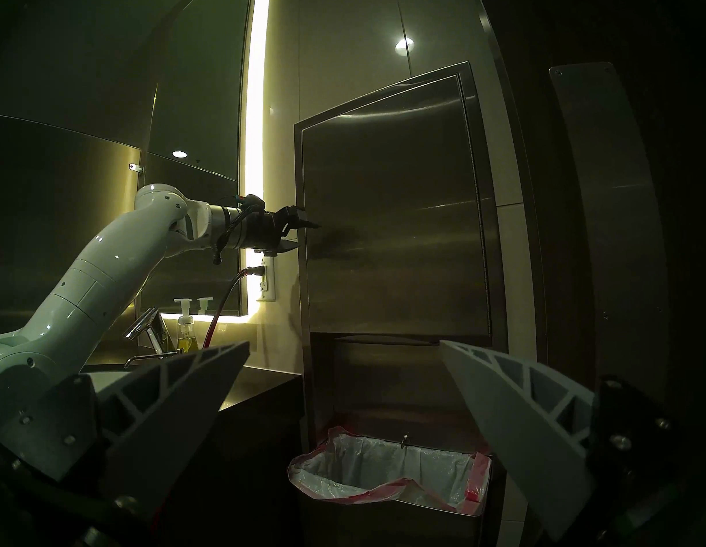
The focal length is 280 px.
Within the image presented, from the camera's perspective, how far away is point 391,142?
563 mm

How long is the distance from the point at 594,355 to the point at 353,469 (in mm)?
616

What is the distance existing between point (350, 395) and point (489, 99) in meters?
0.705

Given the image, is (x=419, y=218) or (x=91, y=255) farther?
(x=419, y=218)

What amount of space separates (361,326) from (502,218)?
339 mm

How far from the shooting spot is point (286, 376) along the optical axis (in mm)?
661

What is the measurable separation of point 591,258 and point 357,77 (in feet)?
2.053

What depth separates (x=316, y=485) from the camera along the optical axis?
495 mm

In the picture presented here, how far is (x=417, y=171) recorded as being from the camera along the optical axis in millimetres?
538

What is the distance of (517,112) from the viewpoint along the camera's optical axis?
0.247 metres

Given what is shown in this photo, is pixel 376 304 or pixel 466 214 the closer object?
pixel 466 214

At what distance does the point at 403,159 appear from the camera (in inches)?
21.68

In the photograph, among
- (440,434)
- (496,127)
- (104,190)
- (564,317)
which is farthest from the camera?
(104,190)

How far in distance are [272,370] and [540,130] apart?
0.717 m

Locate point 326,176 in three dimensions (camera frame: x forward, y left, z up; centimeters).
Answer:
(63.9, 6.0, 22.6)

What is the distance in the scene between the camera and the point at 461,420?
0.559m

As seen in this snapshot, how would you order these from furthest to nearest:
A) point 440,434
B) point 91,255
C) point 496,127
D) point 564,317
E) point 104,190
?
point 104,190 > point 440,434 > point 496,127 > point 91,255 > point 564,317

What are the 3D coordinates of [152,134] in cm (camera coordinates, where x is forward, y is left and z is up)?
(100.2, 81.7, 57.0)

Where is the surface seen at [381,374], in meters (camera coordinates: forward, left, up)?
(0.648, -0.067, -0.236)

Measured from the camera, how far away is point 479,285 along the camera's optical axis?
0.482 m

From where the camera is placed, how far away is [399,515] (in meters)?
0.430

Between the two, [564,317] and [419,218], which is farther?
[419,218]

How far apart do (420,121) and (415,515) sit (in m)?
0.719
